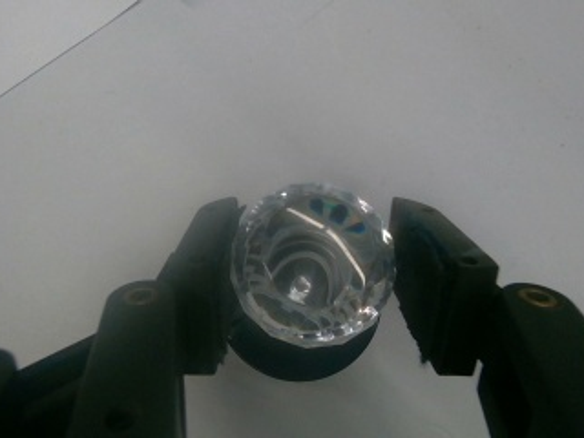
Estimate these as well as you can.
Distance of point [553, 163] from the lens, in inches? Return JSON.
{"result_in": 6.8}
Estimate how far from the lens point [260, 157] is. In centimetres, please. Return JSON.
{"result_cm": 16.4}
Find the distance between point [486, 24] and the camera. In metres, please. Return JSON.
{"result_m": 0.194}
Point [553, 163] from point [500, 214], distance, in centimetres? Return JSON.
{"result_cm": 3.7}
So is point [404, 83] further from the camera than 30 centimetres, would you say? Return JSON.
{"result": false}
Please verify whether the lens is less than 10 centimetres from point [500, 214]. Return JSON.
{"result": false}
